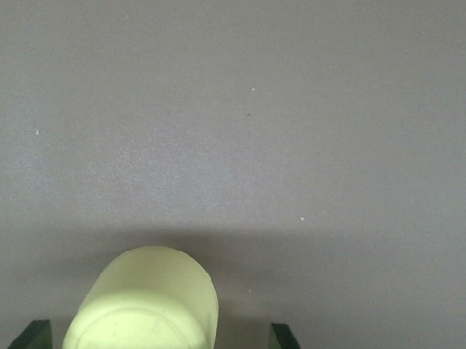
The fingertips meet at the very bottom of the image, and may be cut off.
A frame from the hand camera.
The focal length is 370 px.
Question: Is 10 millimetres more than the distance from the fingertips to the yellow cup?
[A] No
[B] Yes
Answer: A

